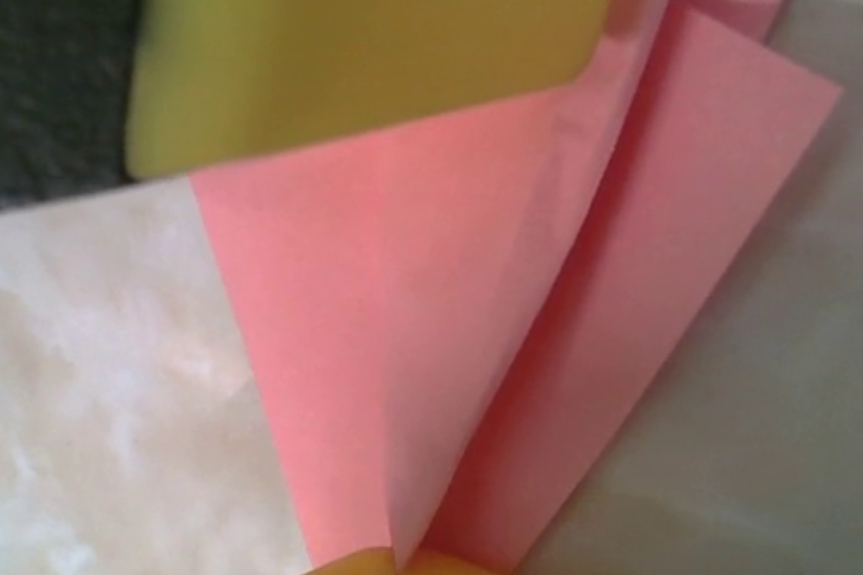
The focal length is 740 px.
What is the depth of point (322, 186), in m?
0.092
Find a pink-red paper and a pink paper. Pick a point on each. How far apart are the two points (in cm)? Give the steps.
Pink-red paper: pixel (390, 260), depth ≈ 8.8 cm
Pink paper: pixel (728, 117), depth ≈ 6.6 cm
Difference in the image plane ≈ 3.3 cm
Depth difference = 8.8 - 6.6 = 2.2 cm
Distance = √(difference in the image plane² + depth difference²) = √(3.3² + 2.2²) = 4.0 cm
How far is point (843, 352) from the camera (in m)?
0.066
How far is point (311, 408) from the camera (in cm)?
9.9
